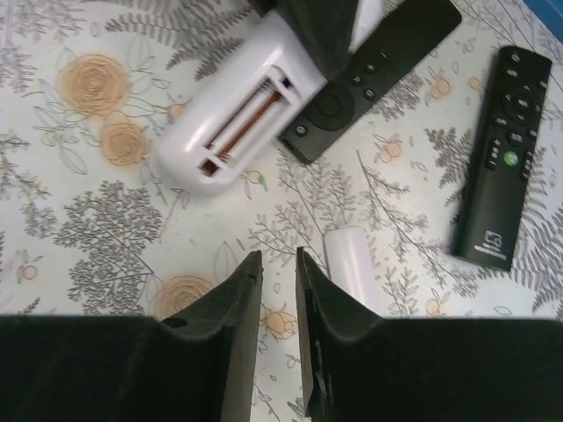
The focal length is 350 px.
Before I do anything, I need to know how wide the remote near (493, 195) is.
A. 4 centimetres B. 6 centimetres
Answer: A. 4 centimetres
